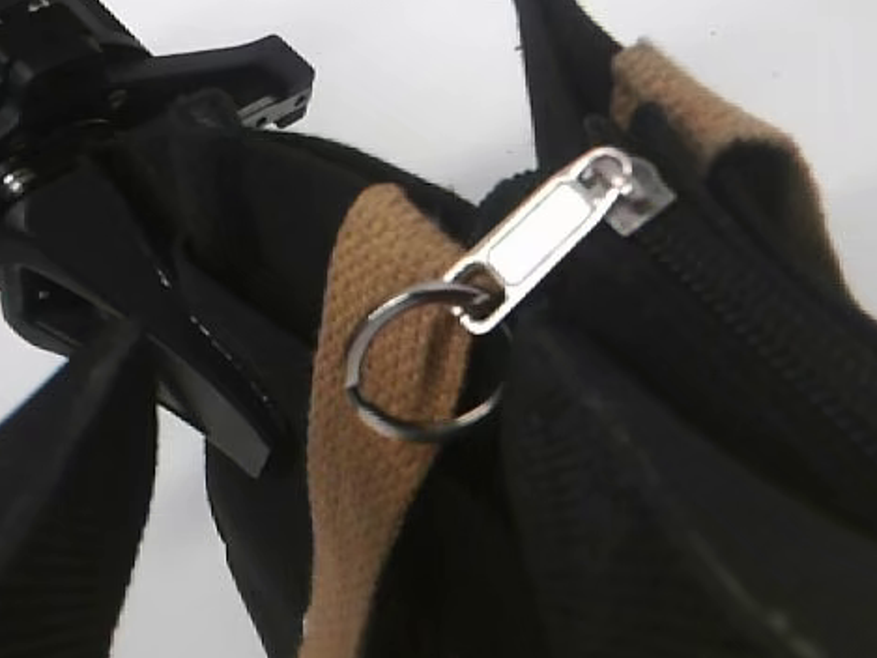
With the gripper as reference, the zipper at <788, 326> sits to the right.
